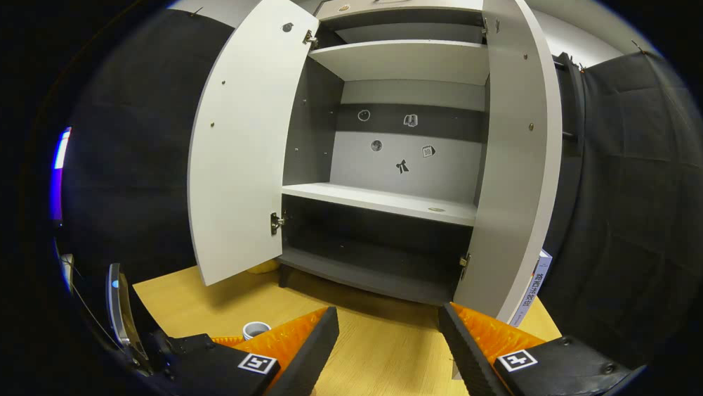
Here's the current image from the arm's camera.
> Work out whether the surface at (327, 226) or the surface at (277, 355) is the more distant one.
The surface at (327, 226).
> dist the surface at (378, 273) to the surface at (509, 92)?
Approximately 22.9 inches.
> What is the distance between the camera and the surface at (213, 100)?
Approximately 12.8 inches.
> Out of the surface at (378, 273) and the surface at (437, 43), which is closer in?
The surface at (437, 43).
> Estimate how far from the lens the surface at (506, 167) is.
Approximately 10.1 inches.
